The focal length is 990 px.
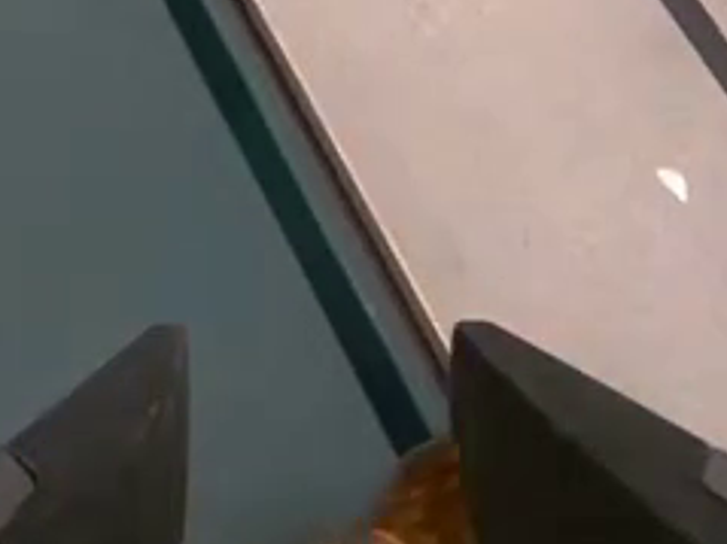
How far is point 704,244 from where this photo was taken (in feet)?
5.56

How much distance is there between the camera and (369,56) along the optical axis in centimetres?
163.1

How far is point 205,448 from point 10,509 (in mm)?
396

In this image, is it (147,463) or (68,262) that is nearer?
(147,463)

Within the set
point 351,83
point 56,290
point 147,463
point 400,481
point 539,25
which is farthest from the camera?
point 539,25

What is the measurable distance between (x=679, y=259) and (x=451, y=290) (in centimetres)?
40.0

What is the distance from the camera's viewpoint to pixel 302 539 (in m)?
0.45

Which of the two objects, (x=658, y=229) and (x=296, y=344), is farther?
(x=658, y=229)

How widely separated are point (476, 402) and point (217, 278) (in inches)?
15.26

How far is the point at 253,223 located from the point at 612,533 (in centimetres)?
42.8

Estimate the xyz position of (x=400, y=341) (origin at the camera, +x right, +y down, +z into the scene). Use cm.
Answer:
(1.5, 3.2, 47.7)

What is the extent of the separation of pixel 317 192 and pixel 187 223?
2.62 inches

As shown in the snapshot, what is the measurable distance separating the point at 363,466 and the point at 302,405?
0.04 m

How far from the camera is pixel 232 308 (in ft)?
1.56

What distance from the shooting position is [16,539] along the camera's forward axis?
0.06 meters

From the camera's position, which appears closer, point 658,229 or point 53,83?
point 53,83

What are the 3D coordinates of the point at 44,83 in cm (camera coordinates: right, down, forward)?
(-16.4, -9.6, 48.3)

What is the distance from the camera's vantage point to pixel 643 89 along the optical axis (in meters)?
1.78

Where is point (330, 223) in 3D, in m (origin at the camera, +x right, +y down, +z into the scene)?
(-0.018, -0.024, 0.485)

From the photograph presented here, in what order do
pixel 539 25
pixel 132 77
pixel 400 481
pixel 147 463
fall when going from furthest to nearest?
pixel 539 25, pixel 132 77, pixel 400 481, pixel 147 463

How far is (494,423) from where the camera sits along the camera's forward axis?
0.313 feet

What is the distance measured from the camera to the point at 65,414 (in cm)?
8.0

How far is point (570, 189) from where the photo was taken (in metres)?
1.66
